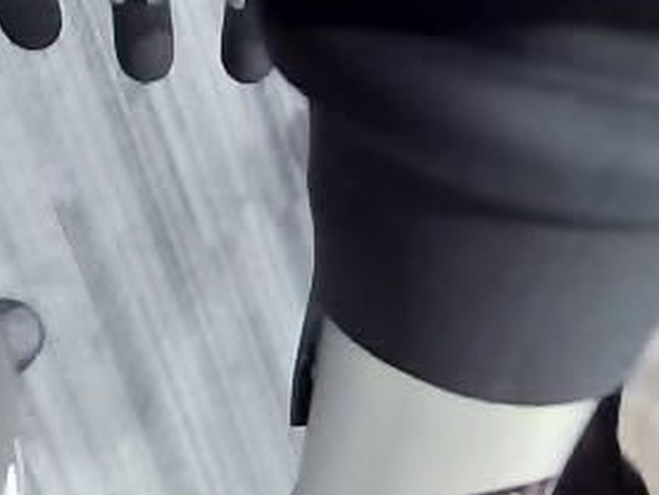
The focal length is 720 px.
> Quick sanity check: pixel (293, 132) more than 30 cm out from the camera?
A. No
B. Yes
B
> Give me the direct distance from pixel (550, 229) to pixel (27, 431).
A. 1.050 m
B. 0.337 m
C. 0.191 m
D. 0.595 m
D
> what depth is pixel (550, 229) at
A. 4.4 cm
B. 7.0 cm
B
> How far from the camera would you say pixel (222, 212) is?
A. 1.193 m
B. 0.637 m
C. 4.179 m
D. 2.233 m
B
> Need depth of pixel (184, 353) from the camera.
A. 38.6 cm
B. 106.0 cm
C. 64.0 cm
C
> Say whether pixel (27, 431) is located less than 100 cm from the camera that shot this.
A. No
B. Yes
B
